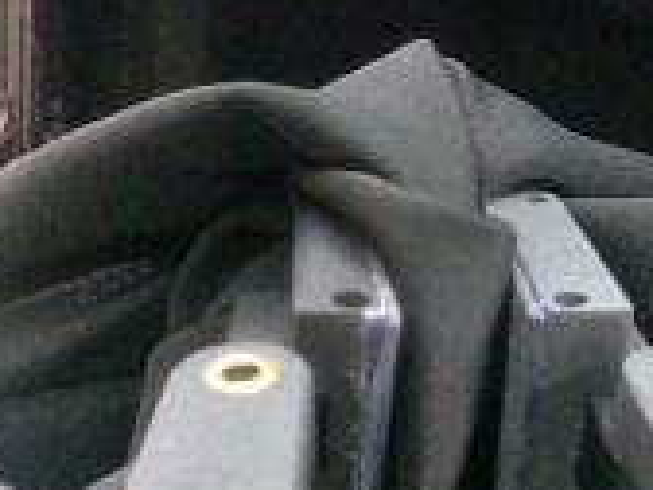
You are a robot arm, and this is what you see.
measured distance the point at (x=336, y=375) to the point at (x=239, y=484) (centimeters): 2.3
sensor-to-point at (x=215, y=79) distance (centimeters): 144.9
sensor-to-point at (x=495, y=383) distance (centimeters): 9.4
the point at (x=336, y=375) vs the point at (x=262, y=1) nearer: point at (x=336, y=375)
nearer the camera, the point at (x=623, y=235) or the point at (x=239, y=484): point at (x=239, y=484)
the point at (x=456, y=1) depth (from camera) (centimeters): 125.3
